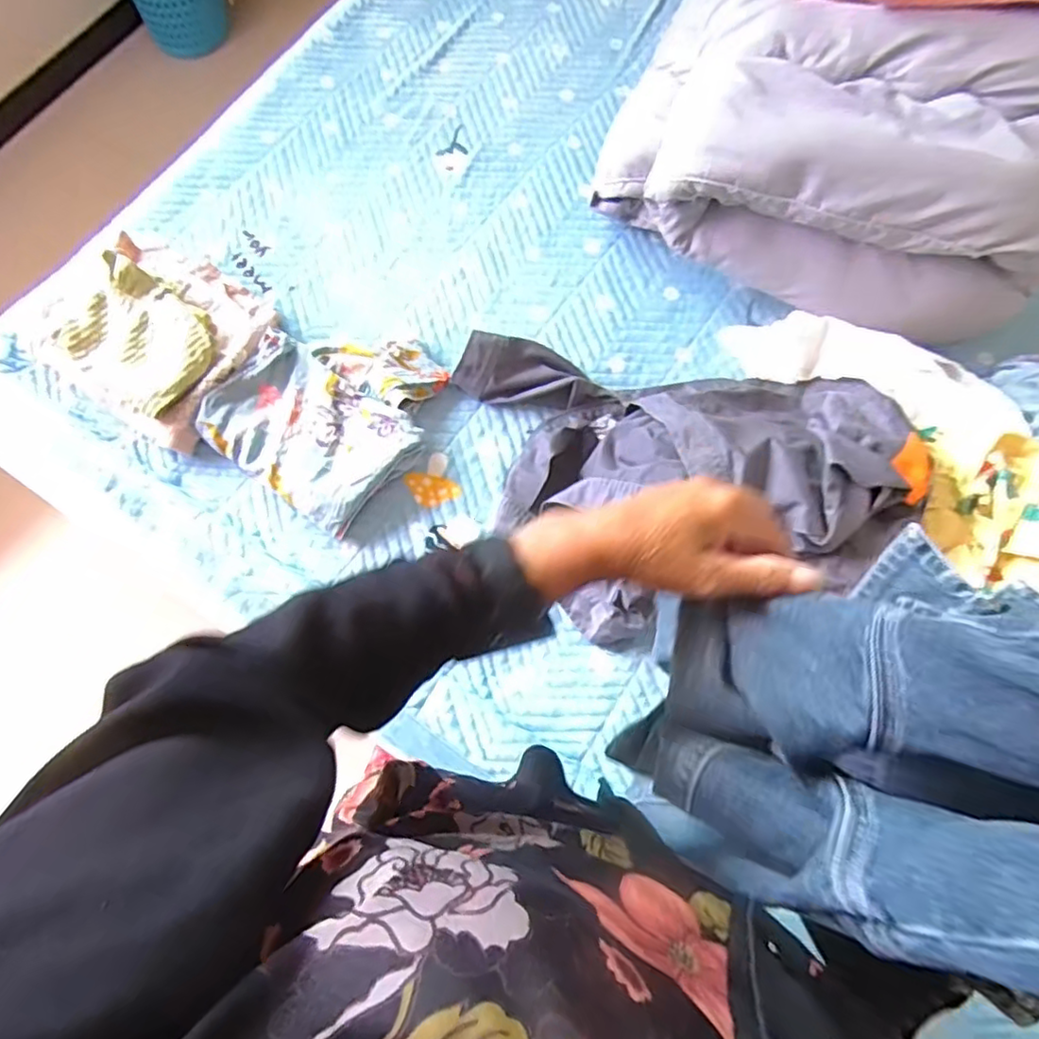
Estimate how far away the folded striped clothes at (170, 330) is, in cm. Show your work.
Opposite edges: (81, 264), (240, 367)
True size ≈ 26.5 cm
Size in the image = √((240 - 81)² + (367 - 264)²) = 189 px
Focal length ≈ 630 px
Depth = focal length × true size / size in the image = 630 × 26.5 / 189 = 88.3 cm
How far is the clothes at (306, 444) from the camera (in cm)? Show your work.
Opposite edges: (254, 352), (409, 468)
True size ≈ 27.3 cm
Size in the image = √((409 - 254)² + (468 - 352)²) = 194 px
Depth = focal length × true size / size in the image = 630 × 27.3 / 194 = 88.7 cm
